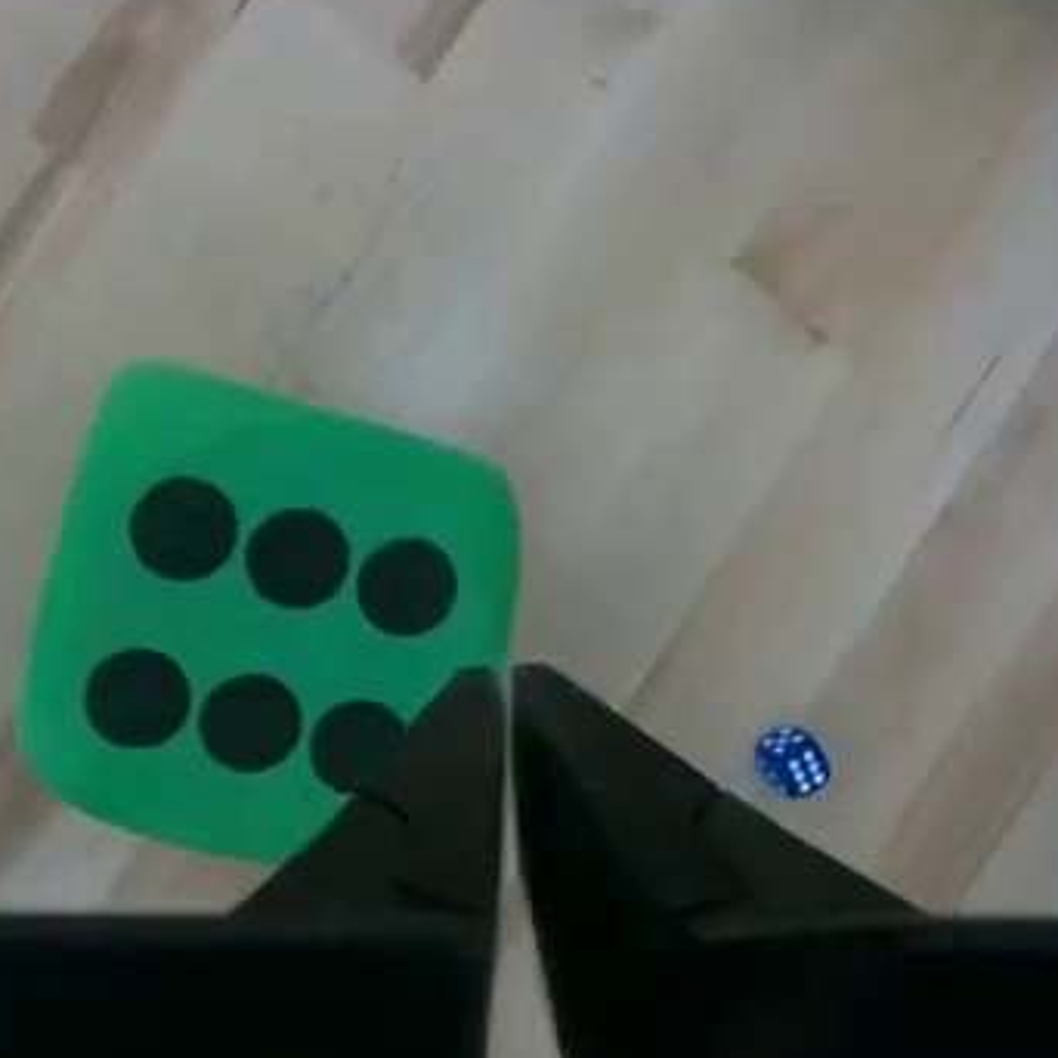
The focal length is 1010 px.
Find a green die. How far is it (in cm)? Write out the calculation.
Location: (279, 589)
Endpoints: (207, 853), (334, 416)
Size in pixels = √((334 - 207)² + (853 - 416)²) = 455 px
Physical size ≈ 7.5 cm
Distance = focal length × physical size / size in pixels = 1010 × 7.5 / 455 = 16.6 cm
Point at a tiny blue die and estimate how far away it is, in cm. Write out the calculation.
Location: (790, 753)
Endpoints: (776, 729), (810, 795)
Size in pixels = √((810 - 776)² + (795 - 729)²) = 74 px
Physical size ≈ 1.9 cm
Distance = focal length × physical size / size in pixels = 1010 × 1.9 / 74 = 25.9 cm
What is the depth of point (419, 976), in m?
0.04
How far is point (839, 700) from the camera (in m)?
0.27
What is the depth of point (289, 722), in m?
0.16
